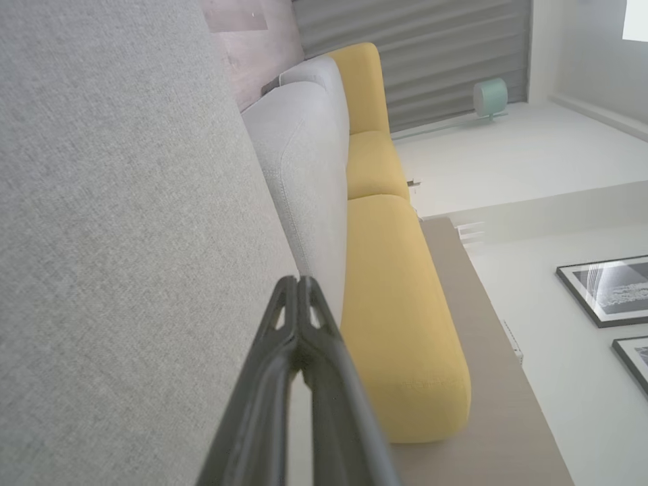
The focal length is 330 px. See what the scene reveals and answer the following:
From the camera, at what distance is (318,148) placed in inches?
37.38

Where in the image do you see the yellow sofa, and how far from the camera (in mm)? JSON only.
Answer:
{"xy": [397, 304], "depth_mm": 1066}

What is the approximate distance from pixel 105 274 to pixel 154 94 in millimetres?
127

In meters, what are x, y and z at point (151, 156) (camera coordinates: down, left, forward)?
(-0.052, 0.103, 0.191)

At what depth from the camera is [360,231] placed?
1501 mm

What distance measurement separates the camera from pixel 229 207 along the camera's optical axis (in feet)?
0.92

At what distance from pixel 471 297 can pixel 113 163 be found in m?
1.51

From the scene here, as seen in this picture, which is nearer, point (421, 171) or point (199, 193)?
point (199, 193)

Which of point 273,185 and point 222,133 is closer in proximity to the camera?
point 222,133

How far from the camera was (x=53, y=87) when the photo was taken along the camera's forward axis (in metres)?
0.14

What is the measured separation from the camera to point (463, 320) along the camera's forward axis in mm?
1353

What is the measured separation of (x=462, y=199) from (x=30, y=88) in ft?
7.44

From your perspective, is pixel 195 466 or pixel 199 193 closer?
pixel 195 466

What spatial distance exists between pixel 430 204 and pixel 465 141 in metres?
1.17

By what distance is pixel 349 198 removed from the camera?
1904 millimetres

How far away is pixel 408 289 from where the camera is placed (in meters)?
1.12

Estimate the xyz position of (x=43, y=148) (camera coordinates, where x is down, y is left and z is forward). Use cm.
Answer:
(-4.0, 11.6, 12.6)

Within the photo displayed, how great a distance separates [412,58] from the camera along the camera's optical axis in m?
3.40
